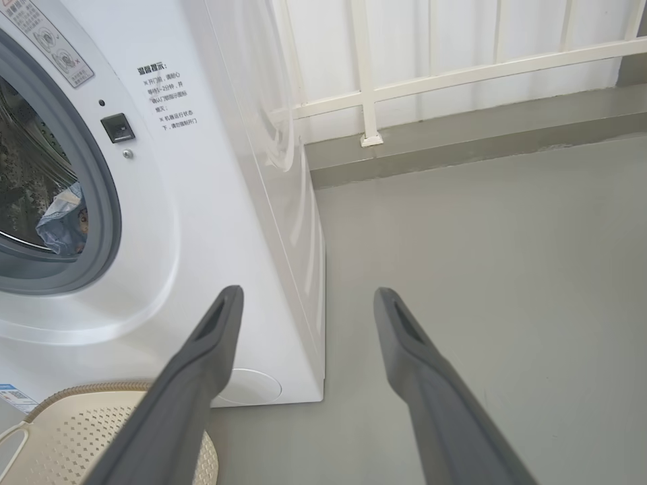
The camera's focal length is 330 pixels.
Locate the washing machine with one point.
column 191, row 201

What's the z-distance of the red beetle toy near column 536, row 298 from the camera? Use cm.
I can't tell, because I don't see any red beetle toy.

